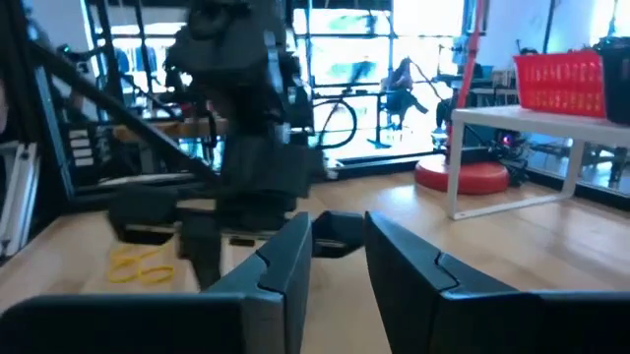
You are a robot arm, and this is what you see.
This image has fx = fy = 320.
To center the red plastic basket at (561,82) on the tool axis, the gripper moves 8.8 in right and 1.3 in up.
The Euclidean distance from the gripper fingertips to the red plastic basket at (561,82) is 12.4 in.
